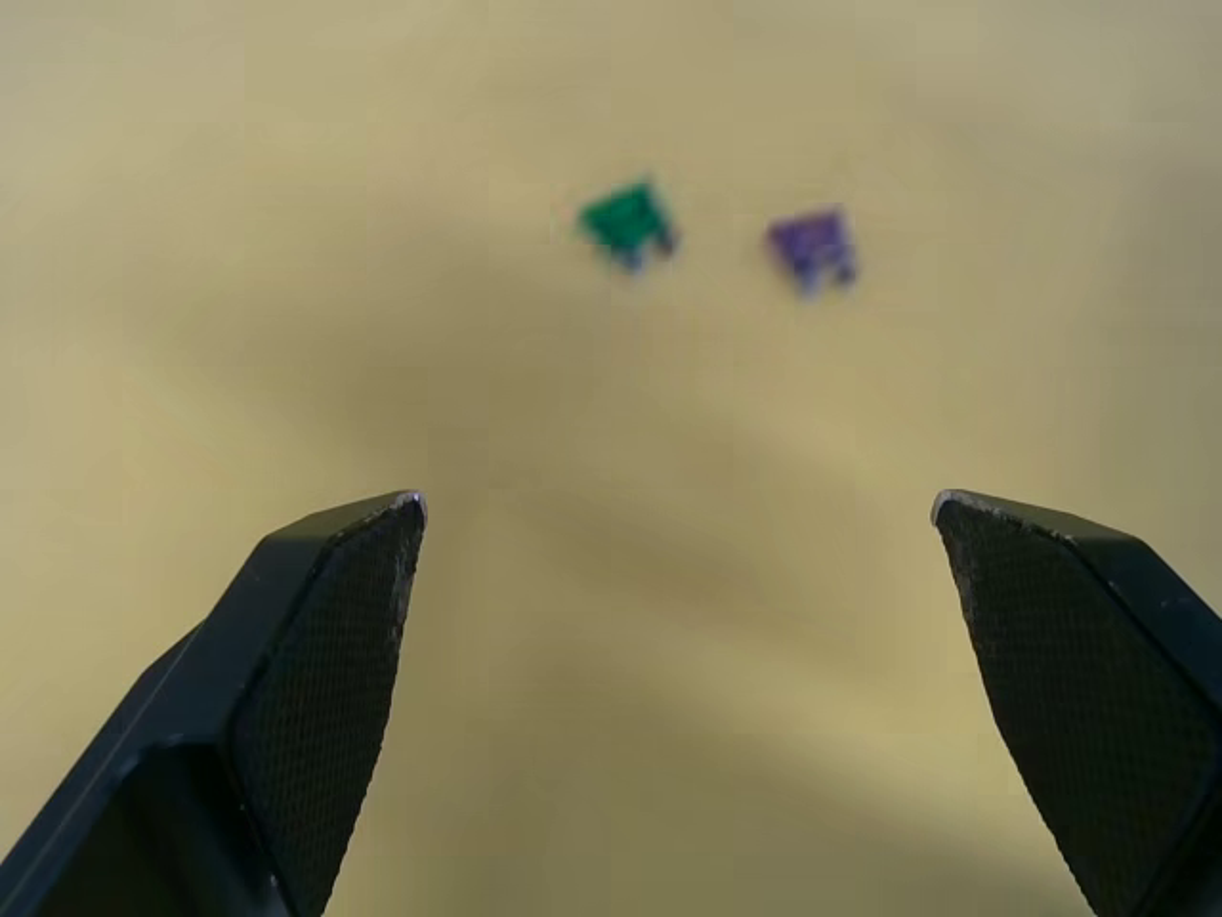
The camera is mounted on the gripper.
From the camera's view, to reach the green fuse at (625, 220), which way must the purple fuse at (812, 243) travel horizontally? left
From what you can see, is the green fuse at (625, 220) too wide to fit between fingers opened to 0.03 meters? nope
